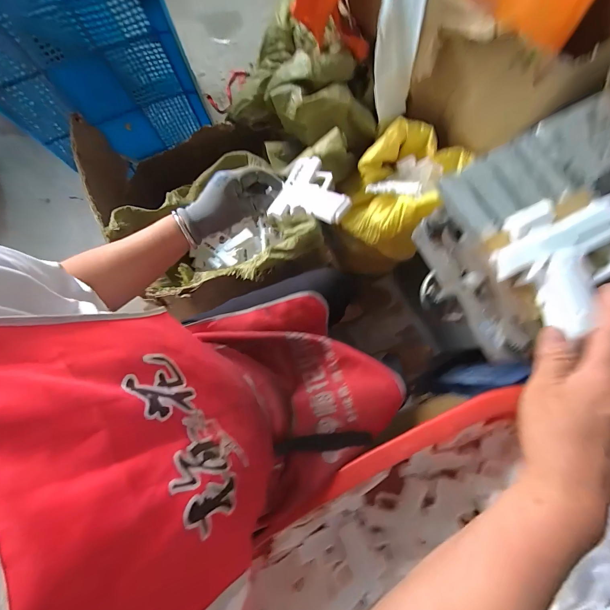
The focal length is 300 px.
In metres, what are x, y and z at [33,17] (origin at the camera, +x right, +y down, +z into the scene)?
(-0.579, -0.612, 0.636)

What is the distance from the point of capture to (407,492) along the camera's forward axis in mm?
656

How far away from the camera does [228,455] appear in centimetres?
27.2

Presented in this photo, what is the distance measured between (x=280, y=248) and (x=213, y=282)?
0.545 ft

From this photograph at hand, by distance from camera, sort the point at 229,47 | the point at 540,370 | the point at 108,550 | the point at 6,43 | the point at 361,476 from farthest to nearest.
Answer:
the point at 229,47, the point at 6,43, the point at 361,476, the point at 540,370, the point at 108,550

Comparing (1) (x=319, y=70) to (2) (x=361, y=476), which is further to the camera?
(1) (x=319, y=70)

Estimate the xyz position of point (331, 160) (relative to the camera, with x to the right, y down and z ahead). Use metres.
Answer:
(0.066, -0.360, 0.749)

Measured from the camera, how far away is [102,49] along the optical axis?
2.407ft

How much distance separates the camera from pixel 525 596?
0.667 feet

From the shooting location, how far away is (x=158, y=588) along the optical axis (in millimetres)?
175

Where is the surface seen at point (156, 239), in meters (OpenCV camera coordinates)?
(-0.203, -0.089, 0.410)

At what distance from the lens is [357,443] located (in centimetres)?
54.4

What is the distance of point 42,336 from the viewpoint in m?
0.212

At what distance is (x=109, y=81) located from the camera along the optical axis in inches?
31.59

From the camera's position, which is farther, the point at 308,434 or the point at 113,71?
the point at 113,71

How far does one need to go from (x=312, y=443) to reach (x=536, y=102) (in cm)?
71.3

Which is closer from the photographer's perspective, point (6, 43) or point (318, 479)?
point (318, 479)

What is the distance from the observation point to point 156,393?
0.247 m

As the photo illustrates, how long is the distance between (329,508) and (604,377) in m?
0.515

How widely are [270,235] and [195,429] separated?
1.950ft

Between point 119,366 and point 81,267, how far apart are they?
0.216 m

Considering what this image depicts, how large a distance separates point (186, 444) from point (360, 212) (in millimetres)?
691

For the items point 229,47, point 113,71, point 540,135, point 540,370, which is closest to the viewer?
point 540,370
